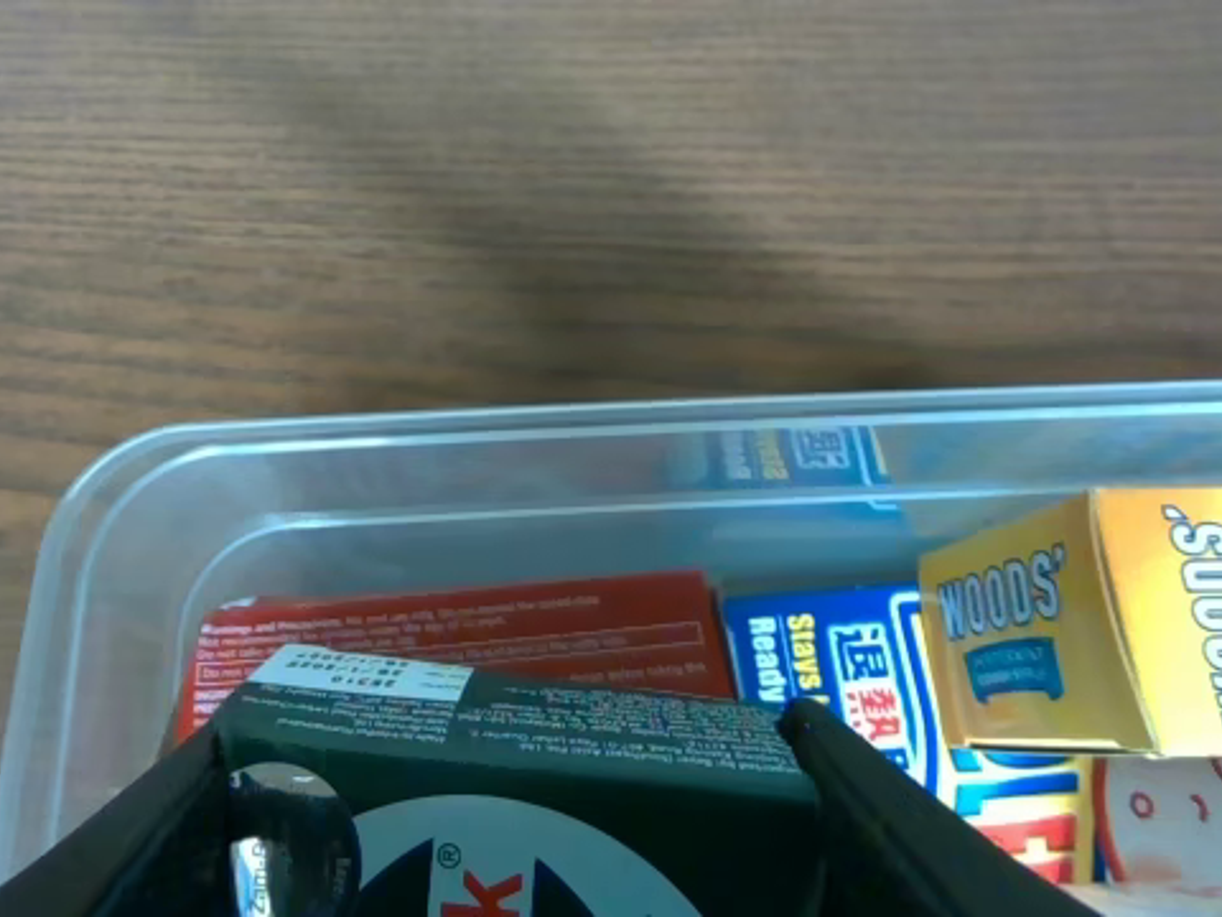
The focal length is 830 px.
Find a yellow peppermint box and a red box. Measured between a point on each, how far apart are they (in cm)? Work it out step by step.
Yellow peppermint box: at (1113, 610), depth ≈ 12.5 cm
Red box: at (622, 632), depth ≈ 13.0 cm
Gap in the image plane ≈ 7.5 cm
Depth gap = 13.0 − 12.5 = 0.5 cm
Straight-line distance = √(gap in the image plane² + depth gap²) = √(7.5² + 0.5²) = 7.5 cm
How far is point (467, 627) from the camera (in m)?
0.130
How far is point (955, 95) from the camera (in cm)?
26.7
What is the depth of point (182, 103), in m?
0.259
